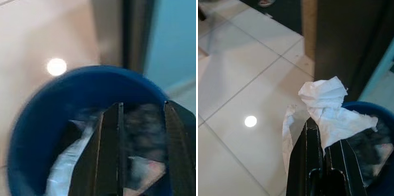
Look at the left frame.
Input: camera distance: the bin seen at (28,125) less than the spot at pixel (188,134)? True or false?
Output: False
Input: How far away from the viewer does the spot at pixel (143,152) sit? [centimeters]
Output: Approximately 50.2 cm
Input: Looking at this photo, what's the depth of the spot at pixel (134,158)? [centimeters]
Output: Approximately 50.8 cm
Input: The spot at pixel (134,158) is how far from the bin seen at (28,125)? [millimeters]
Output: Approximately 200 mm
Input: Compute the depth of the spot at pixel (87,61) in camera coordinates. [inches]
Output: Approximately 32.5 in
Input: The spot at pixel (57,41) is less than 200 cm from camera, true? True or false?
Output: True
